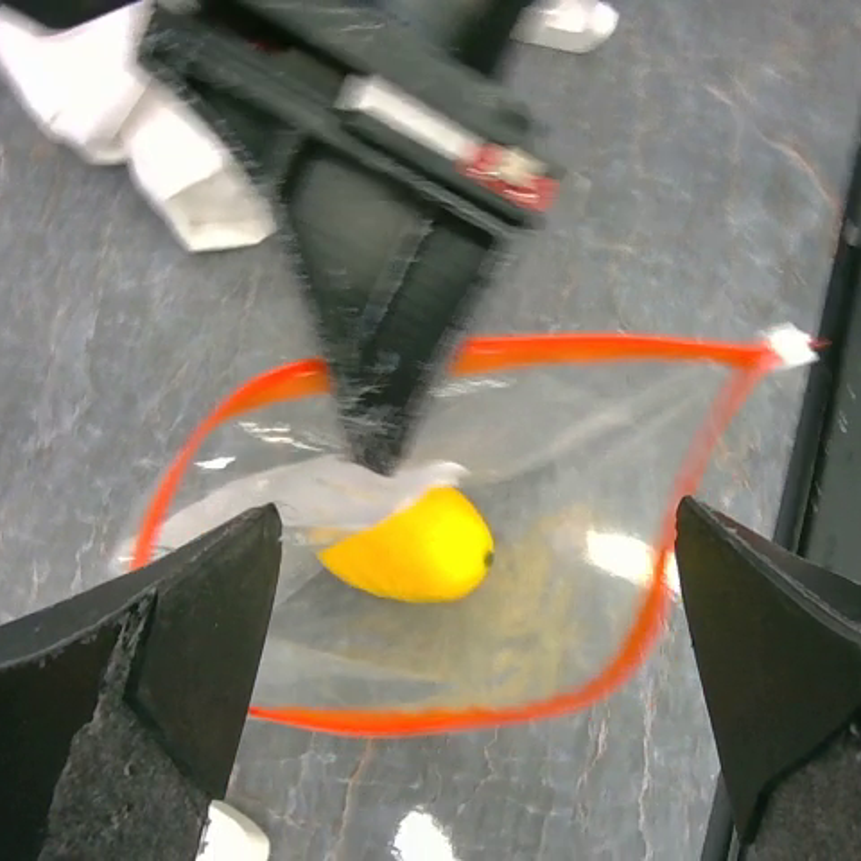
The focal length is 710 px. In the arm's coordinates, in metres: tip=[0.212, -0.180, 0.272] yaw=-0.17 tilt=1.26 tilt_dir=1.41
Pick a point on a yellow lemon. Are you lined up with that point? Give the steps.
Yellow lemon: pixel (427, 555)
Going straight down, the gripper lands at: (500, 641)
Gap right in the picture ≈ -0.030 m
Gap up in the picture ≈ 0.029 m
Picture right, in the arm's axes = (cos(yaw), sin(yaw)) = (cos(-0.17), sin(-0.17)) = (0.986, -0.169)
Picture up, in the arm's axes = (-sin(yaw), cos(yaw)) = (0.169, 0.986)
Move = gap right × picture right + gap up × picture up = -0.030 × (0.986, -0.169) + 0.029 × (0.169, 0.986) = (-0.025, 0.034) m
Goal = tip + move = (0.212, -0.180) + (-0.025, 0.034) = (0.187, -0.146) m
Length of the move = √((-0.025)² + 0.034²) = 0.042 m
Lined up (within 0.02 m)? 0.042 ≥ 0.02, so no
